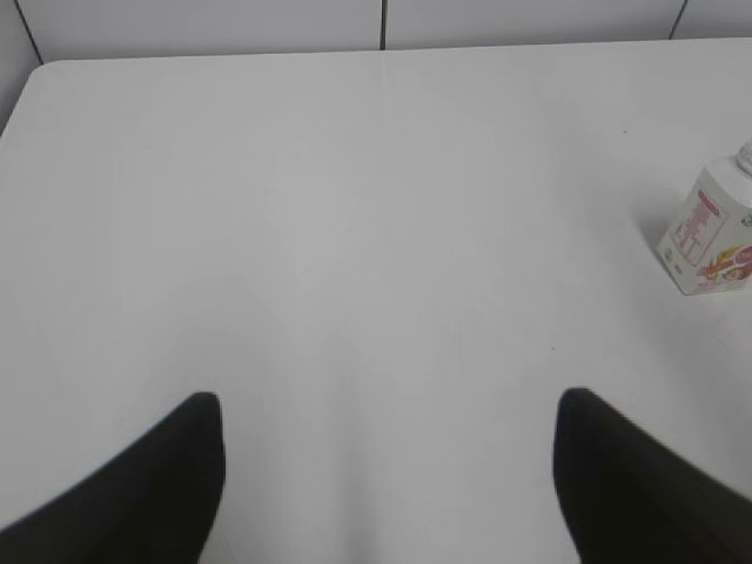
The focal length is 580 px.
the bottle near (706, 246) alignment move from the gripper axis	Right 23.6 centimeters, down 6.5 centimeters.
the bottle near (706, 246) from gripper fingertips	38.9 centimeters.
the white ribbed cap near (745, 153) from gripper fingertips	39.7 centimeters.
